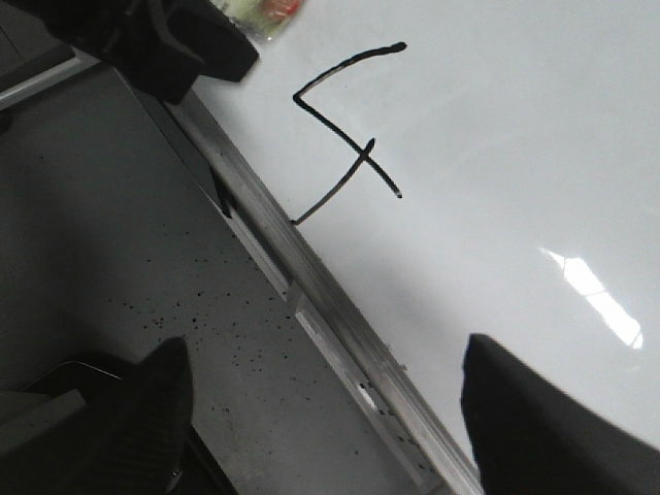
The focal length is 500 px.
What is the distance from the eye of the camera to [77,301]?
42.95 inches

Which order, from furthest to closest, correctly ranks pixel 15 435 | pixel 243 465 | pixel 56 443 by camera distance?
pixel 243 465, pixel 15 435, pixel 56 443

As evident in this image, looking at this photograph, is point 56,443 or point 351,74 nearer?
point 56,443

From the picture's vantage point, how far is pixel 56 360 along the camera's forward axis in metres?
1.054

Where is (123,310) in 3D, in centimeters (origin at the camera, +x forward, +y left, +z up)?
(109.6, 45.5, -16.0)

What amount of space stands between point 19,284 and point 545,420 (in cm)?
123.3

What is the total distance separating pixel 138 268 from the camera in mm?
1123

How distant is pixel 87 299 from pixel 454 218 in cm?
104.2

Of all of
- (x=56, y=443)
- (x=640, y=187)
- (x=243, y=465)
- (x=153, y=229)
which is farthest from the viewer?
(x=153, y=229)

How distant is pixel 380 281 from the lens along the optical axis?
10.69 inches

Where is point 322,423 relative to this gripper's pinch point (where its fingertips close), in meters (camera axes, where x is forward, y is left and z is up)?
(0.973, 0.026, -0.369)

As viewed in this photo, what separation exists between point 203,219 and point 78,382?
0.419 m

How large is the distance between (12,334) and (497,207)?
112.6 centimetres

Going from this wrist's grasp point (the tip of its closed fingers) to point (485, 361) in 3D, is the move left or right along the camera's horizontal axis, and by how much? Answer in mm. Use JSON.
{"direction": "right", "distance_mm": 28}

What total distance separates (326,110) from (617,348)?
179 millimetres

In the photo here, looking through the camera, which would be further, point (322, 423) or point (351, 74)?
point (322, 423)

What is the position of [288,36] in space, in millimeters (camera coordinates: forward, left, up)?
(271, 24, 107)

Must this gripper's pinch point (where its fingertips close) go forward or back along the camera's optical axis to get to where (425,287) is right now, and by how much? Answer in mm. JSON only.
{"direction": "forward", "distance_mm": 143}

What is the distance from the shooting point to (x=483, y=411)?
9.6 centimetres

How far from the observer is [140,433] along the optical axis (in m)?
0.079

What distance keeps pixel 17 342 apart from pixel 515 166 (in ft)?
3.715

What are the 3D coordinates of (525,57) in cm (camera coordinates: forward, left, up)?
(22.1, -8.3, 7.8)

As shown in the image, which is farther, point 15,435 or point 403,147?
point 15,435

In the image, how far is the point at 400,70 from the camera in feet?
0.810

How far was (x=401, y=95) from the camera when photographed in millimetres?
249

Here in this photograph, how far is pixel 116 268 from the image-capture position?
1.118 metres

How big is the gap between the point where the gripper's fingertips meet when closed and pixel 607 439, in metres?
0.060
